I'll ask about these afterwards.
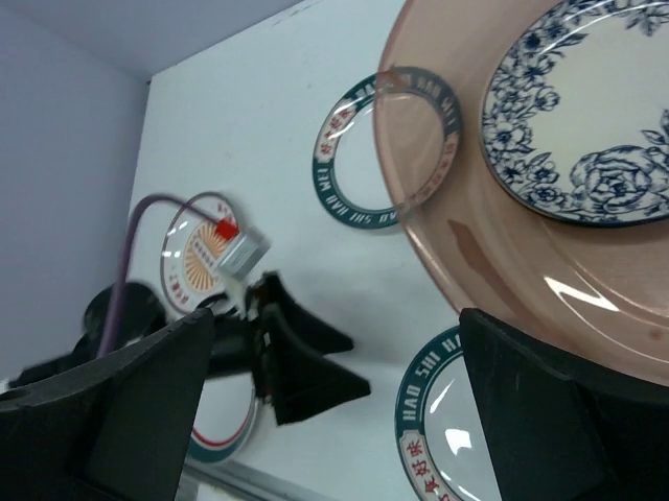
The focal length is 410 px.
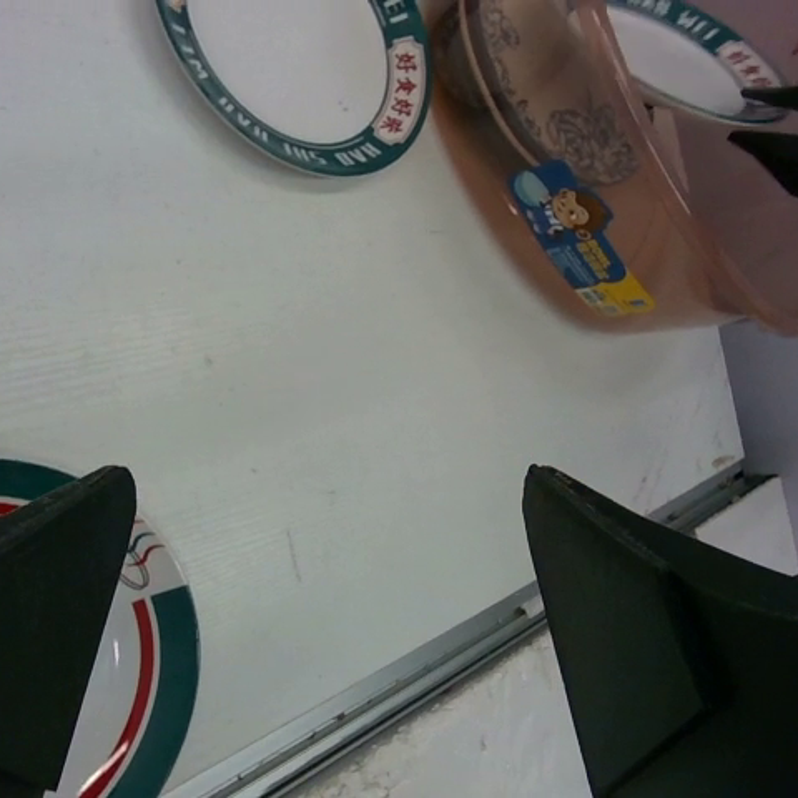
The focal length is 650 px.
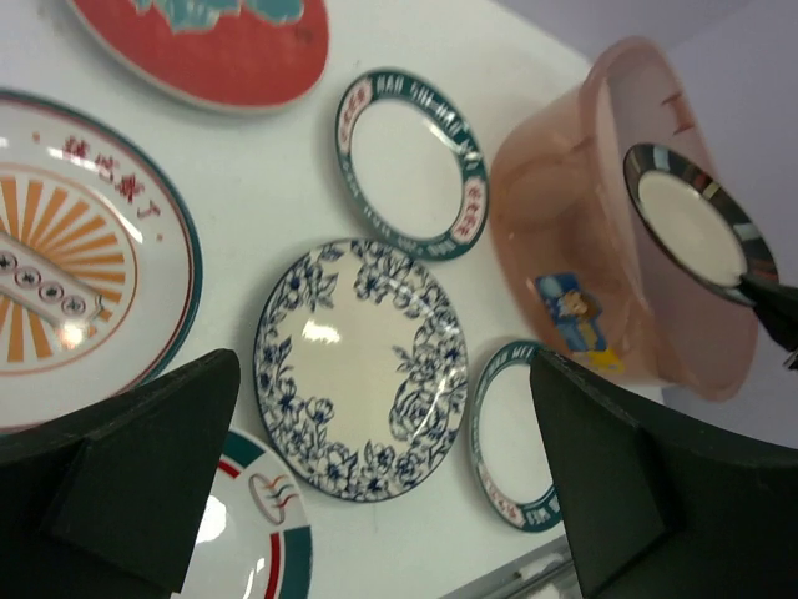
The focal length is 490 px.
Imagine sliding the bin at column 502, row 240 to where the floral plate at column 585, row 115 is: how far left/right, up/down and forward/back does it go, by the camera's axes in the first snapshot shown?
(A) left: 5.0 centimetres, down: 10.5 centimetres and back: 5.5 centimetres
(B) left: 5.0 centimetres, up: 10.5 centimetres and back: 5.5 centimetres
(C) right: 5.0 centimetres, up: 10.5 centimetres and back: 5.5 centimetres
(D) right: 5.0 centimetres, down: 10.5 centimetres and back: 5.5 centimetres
C
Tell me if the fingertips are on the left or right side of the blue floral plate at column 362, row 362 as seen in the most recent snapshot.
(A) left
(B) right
B
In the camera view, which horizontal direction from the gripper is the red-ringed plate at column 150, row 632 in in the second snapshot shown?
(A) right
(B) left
B
